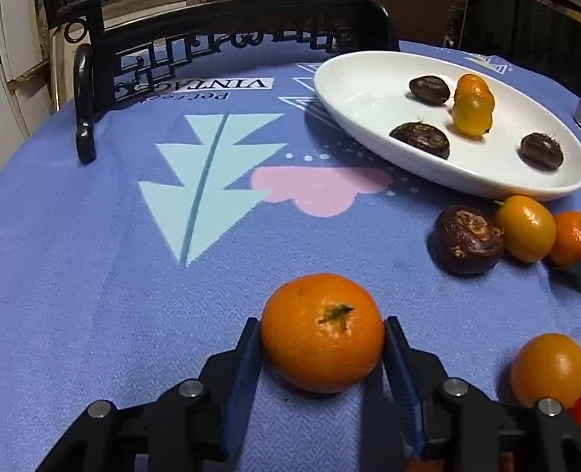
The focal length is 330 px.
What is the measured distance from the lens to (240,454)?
0.329 ft

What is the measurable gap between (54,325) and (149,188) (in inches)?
4.19

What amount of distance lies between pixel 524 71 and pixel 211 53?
1.907 ft

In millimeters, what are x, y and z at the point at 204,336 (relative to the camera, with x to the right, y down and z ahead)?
(-38, 43, 135)

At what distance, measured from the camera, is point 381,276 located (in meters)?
0.155

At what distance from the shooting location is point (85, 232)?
0.585 ft

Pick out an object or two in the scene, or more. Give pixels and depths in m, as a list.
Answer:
- tangerine (323, 332): 0.098 m
- black ornate stand (245, 41): 0.313 m
- white oval plate (362, 102): 0.271 m

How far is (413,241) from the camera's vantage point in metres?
0.170

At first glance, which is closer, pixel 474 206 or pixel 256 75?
pixel 474 206

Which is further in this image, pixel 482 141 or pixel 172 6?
pixel 172 6

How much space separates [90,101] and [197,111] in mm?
103

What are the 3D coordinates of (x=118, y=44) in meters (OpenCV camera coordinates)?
(-0.172, -0.183, 0.244)

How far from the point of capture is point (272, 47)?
0.341 m

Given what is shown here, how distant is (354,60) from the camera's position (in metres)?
0.292

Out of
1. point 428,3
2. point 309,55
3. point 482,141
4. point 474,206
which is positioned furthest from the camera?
point 428,3

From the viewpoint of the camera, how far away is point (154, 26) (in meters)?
0.251

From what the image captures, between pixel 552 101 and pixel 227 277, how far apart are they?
553 mm

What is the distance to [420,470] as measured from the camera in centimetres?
7.5
